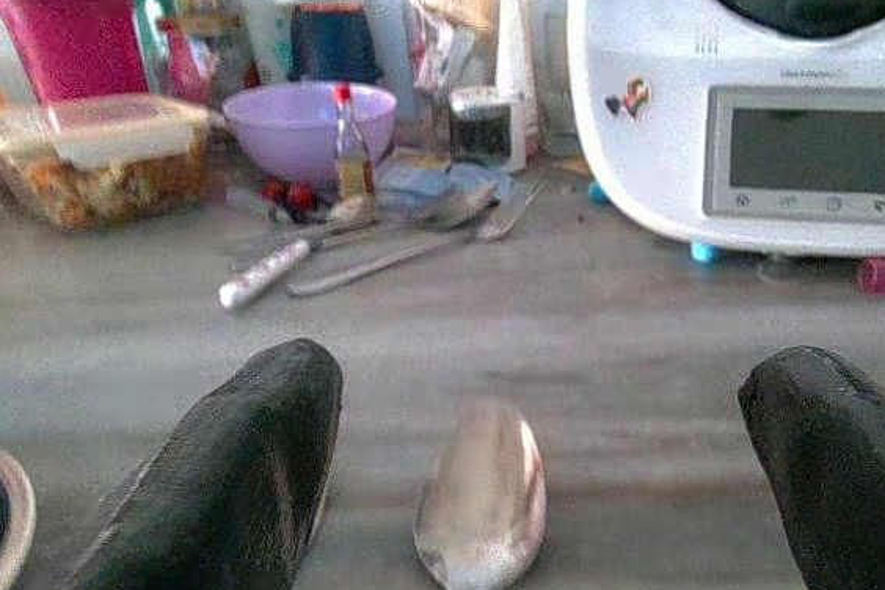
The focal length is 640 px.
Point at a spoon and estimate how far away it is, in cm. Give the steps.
Position in the image: (480, 513)
Edge pixels: (414, 537), (509, 584)
Size in pixels = sqrt((509 - 414)^2 + (584 - 537)^2) = 106 px
True size ≈ 3.2 cm
Depth = focal length * true size / size in pixels = 640 * 3.2 / 106 = 19.3 cm
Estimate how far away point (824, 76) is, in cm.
36.0
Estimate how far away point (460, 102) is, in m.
0.515
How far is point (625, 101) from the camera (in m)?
0.377
